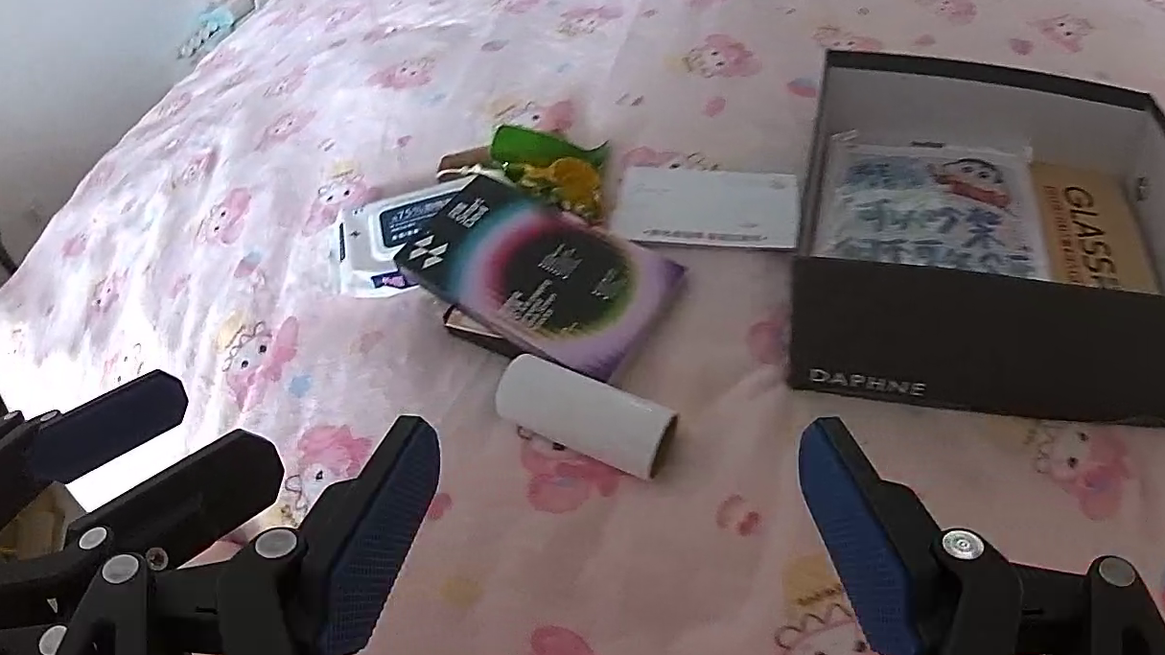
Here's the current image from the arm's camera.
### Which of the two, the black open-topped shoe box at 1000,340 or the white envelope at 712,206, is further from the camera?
The white envelope sits farther back.

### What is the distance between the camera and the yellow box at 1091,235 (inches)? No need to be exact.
14 inches, roughly.

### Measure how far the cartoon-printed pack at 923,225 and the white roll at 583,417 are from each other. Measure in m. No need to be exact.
That's roughly 0.26 meters.

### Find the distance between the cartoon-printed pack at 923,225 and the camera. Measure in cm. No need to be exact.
It's about 37 centimeters away.

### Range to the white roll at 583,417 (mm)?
It's 323 millimeters away.

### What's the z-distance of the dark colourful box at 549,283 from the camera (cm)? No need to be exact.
39 centimeters, roughly.

